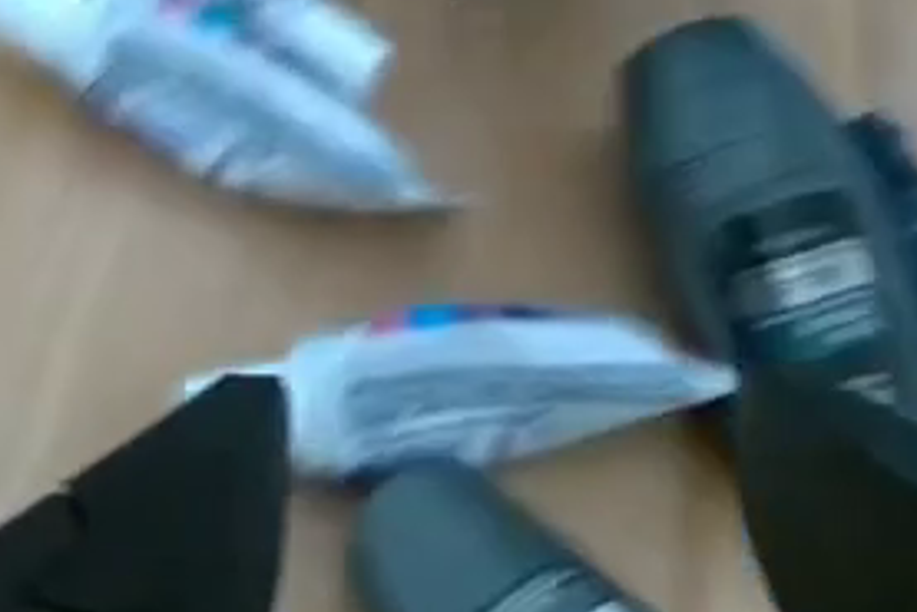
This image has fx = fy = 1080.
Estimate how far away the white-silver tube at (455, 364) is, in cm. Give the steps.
True size ≈ 2.7 cm
Edge pixels: (449, 305), (467, 466)
Apparent size = √((467 - 449)² + (466 - 305)²) = 162 px
Distance = focal length · true size / apparent size = 1080 · 2.7 / 162 = 18.0 cm
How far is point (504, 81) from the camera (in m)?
0.249
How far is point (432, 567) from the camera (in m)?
0.160
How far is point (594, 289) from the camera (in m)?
0.225
